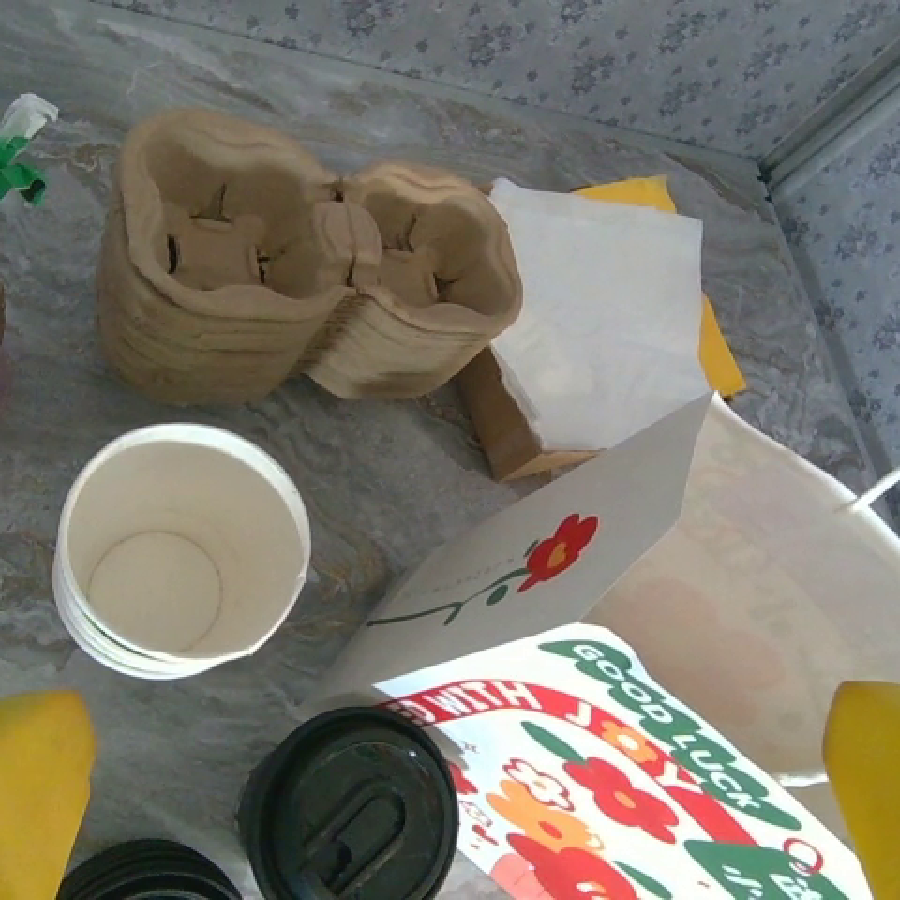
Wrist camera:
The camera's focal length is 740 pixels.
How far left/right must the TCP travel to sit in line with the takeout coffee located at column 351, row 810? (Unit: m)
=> Around 0.039m left.
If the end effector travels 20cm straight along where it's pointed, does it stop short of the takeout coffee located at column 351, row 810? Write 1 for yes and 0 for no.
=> 0
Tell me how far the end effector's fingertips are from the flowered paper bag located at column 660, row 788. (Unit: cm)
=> 18.4cm away.
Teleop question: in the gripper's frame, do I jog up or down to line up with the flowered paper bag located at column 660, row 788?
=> Move the gripper down.
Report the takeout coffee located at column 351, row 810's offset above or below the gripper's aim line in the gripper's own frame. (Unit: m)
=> Move 0.181m down.
